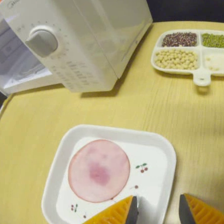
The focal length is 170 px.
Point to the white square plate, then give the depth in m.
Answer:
(157,172), 0.141 m

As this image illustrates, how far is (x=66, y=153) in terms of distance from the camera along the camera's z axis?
198 millimetres

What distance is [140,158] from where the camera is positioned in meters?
0.16

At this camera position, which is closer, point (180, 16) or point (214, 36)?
point (214, 36)

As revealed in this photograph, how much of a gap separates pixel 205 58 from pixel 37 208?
0.35m

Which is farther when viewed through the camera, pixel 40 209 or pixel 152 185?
pixel 40 209

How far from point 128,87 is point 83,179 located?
6.06 inches

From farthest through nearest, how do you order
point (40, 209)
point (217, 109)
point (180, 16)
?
point (180, 16) → point (40, 209) → point (217, 109)

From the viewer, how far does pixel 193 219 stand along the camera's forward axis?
74 millimetres

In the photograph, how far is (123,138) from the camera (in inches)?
6.93

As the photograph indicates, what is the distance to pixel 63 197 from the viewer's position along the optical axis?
167mm

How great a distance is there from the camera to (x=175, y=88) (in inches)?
7.72

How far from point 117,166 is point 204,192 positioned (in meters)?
0.09

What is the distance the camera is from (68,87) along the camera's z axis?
24.3 centimetres

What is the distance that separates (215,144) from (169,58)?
159 millimetres

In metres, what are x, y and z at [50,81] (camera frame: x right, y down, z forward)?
(-0.128, -0.074, 0.304)

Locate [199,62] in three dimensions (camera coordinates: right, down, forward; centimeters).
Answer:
(11.6, -8.4, 19.1)

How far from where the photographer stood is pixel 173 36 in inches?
10.38

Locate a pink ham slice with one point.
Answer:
(98, 170)
